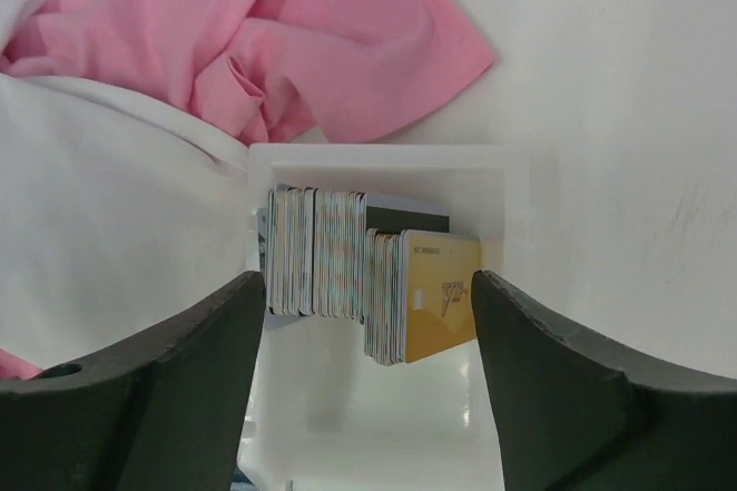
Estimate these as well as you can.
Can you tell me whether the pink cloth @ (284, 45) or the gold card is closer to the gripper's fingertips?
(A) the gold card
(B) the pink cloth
A
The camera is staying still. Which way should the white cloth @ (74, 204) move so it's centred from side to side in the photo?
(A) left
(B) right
B
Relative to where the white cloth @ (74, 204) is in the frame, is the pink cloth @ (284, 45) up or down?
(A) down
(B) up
B
